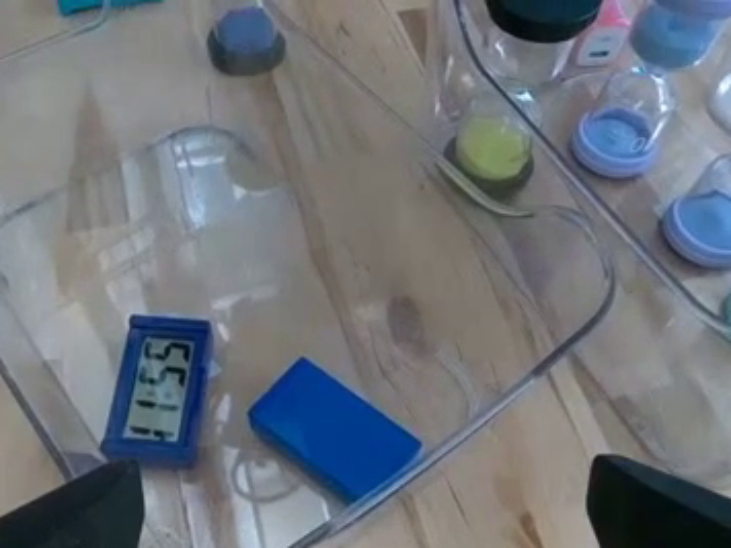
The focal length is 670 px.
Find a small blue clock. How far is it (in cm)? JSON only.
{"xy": [157, 384], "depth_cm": 27.0}
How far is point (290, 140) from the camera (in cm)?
36.1
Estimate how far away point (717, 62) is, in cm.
39.8
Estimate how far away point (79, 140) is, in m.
0.356
